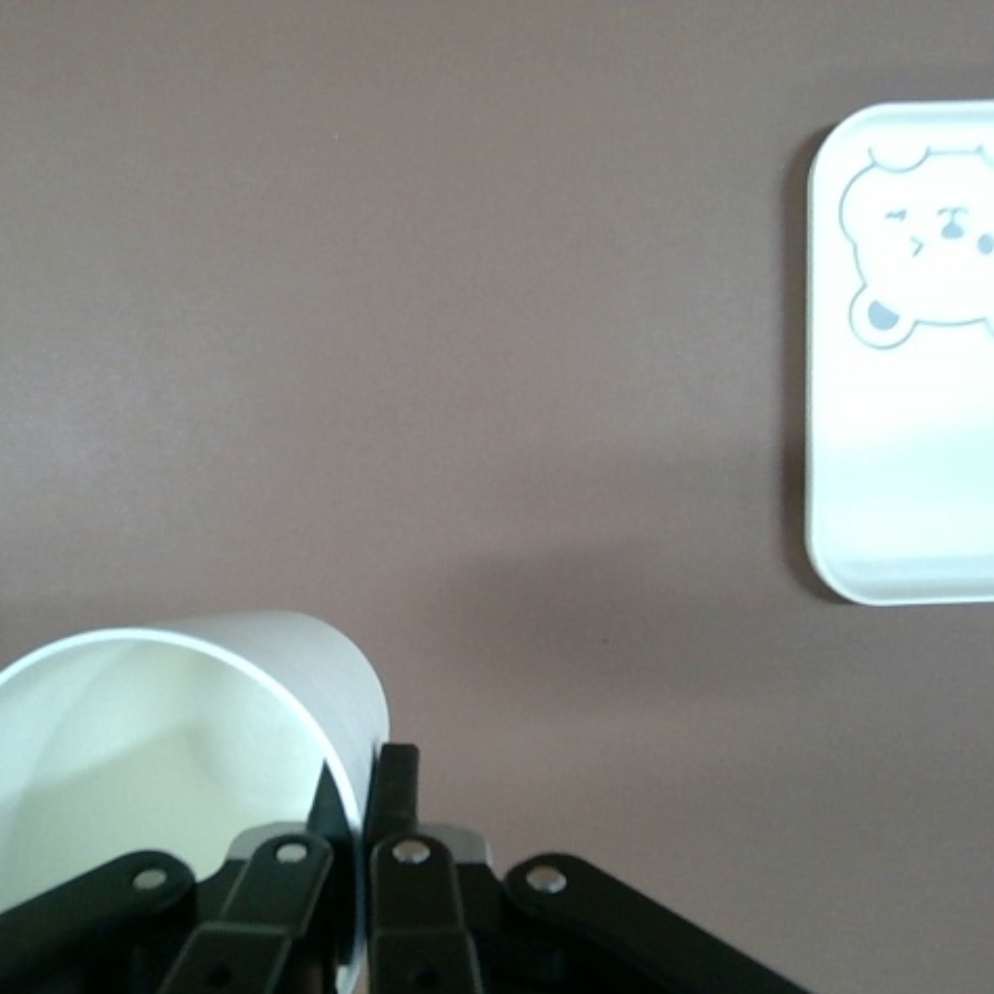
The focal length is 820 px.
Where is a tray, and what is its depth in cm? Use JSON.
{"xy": [940, 464], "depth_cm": 37.3}
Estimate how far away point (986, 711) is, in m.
0.384
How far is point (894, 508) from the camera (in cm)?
37.4
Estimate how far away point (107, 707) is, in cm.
17.7
